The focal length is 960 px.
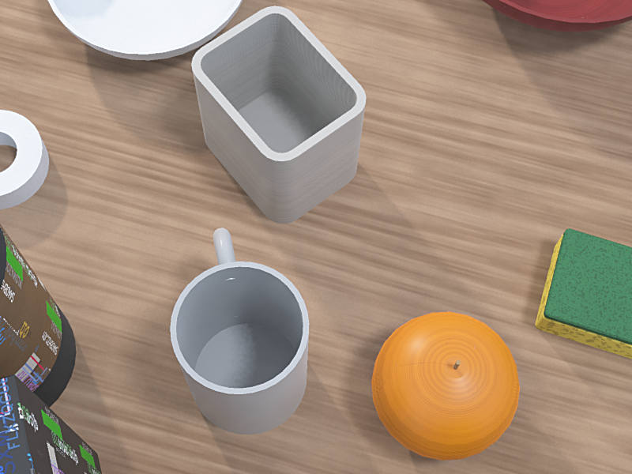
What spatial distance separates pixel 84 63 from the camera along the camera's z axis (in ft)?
2.213

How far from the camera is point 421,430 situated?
0.518 m

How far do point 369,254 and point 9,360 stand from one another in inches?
9.37

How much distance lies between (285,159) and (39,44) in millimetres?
240

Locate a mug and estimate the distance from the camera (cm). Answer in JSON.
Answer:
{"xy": [242, 343], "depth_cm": 59.4}

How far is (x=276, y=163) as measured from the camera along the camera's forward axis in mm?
552

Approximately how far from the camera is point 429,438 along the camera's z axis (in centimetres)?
51.9

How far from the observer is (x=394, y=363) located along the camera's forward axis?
0.528 meters

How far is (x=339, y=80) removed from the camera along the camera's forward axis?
0.577 metres

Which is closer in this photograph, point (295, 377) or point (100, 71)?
point (295, 377)

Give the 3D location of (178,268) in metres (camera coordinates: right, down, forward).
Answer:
(-0.088, 0.020, 0.617)

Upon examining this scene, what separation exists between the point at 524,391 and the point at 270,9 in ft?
0.923

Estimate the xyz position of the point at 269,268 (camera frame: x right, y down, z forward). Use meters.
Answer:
(-0.024, 0.017, 0.508)

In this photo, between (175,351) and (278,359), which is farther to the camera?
(278,359)

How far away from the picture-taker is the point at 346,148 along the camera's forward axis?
1.937 ft

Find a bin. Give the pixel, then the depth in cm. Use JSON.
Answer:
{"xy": [281, 111], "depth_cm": 65.9}

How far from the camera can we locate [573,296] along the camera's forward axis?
58.4 cm

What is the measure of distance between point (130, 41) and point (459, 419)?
35.3cm

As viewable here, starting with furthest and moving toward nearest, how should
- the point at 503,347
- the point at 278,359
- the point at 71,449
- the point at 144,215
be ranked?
the point at 144,215 > the point at 278,359 > the point at 503,347 > the point at 71,449
